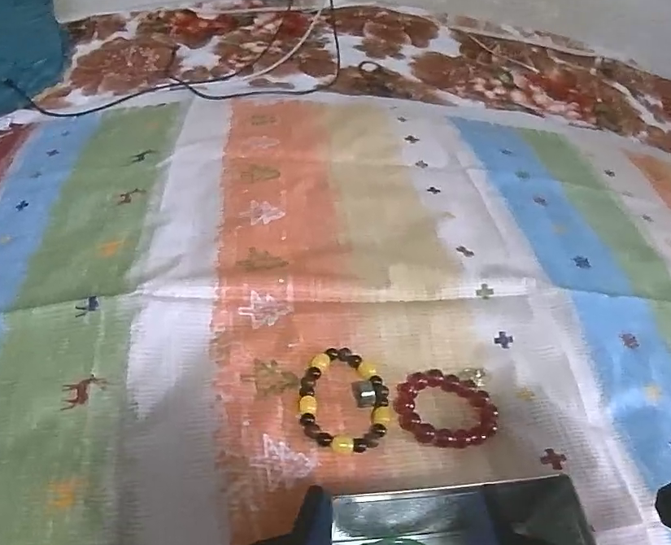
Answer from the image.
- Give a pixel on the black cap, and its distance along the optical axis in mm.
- This image doesn't seem to have a black cap in it.
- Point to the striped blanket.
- 67,332
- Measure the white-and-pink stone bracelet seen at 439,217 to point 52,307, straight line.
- I can't find the white-and-pink stone bracelet in this picture.
